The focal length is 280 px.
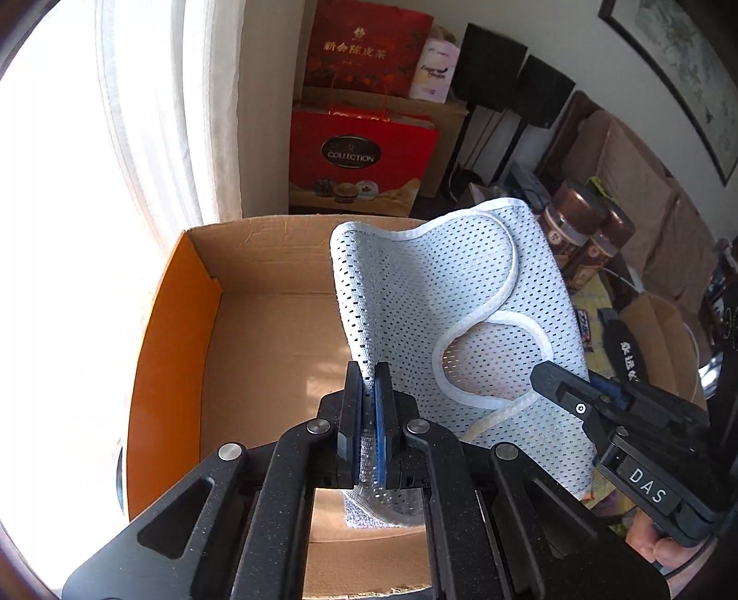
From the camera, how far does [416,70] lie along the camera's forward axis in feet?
1.560

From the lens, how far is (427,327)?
160mm

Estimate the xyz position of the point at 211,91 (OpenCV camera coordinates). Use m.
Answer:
(-0.114, -0.152, 0.145)

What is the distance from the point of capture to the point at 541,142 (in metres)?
0.870

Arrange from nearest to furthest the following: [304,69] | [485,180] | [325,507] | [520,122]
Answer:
[325,507] < [304,69] < [520,122] < [485,180]

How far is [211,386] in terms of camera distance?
21.7 centimetres

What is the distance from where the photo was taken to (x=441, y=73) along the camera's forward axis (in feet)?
1.573

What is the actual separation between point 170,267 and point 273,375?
12.6 cm

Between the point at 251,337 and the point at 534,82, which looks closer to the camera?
the point at 251,337

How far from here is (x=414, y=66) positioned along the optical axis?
1.446 feet

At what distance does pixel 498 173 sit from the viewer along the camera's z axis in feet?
3.009

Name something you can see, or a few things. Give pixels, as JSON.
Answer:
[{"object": "mesh cloth", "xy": [443, 296]}]

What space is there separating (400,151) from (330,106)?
0.167 meters

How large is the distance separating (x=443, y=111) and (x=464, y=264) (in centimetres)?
54.3

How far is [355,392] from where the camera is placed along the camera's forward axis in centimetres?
9.7

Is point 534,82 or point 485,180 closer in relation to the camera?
point 534,82

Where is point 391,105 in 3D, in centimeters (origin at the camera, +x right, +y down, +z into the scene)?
(5.3, -40.3, 49.8)

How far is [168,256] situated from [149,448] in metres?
0.204
